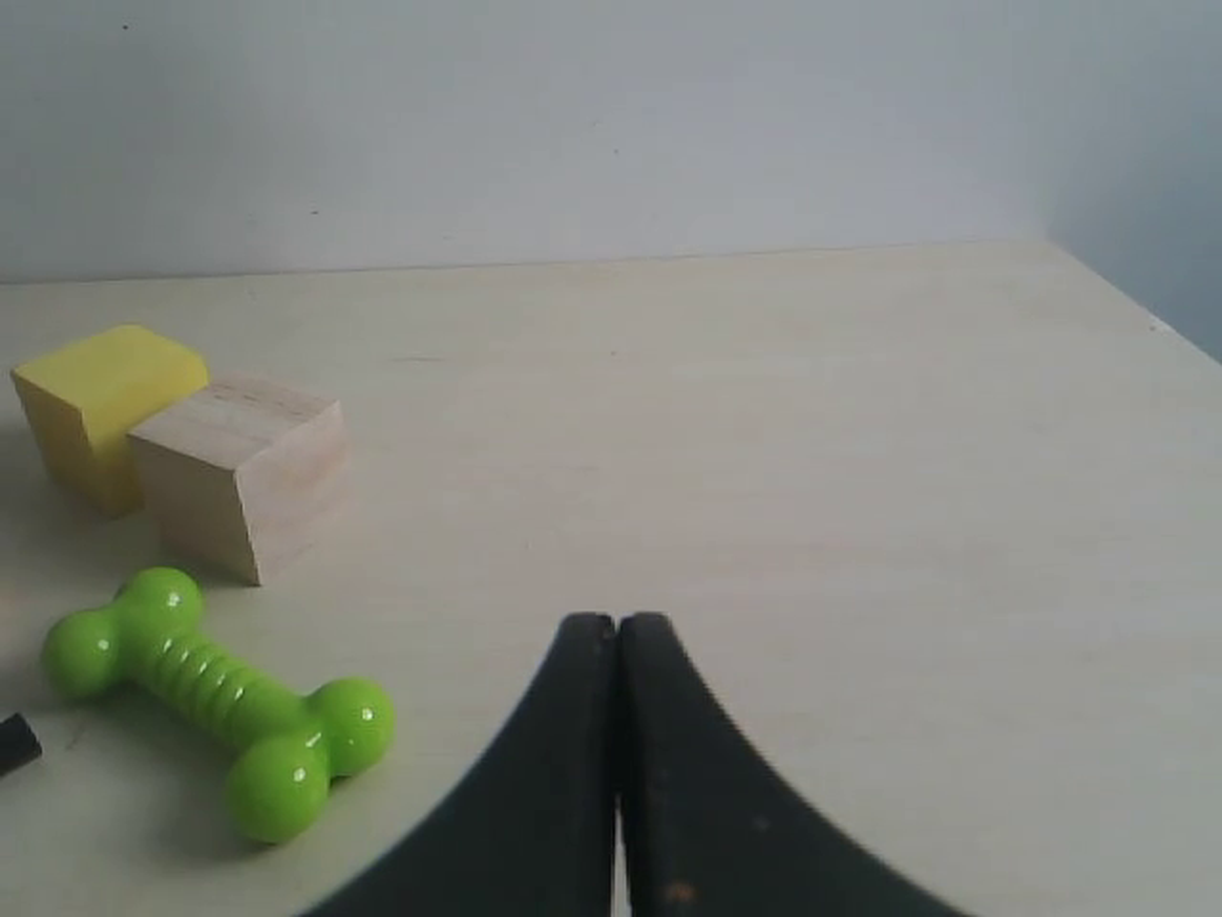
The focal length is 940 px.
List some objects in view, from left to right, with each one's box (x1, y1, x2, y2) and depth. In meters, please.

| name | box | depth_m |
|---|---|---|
| yellow block | [11, 325, 208, 516] | 0.412 |
| green bone toy | [42, 567, 393, 842] | 0.292 |
| wooden block | [130, 374, 348, 585] | 0.367 |

